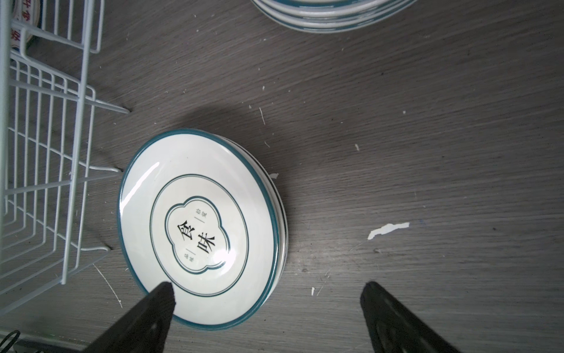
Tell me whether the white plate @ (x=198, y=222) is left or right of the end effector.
My answer: left.

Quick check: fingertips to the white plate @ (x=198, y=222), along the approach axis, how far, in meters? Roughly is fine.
The white plate @ (x=198, y=222): 0.09 m.

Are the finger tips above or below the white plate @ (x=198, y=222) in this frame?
In the frame, the finger tips are below the white plate @ (x=198, y=222).

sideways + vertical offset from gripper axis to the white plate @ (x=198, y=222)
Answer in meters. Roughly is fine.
Move the gripper 0.07 m left and 0.03 m down.

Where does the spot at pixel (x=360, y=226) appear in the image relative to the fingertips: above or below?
In the image, the spot at pixel (x=360, y=226) is above the fingertips.

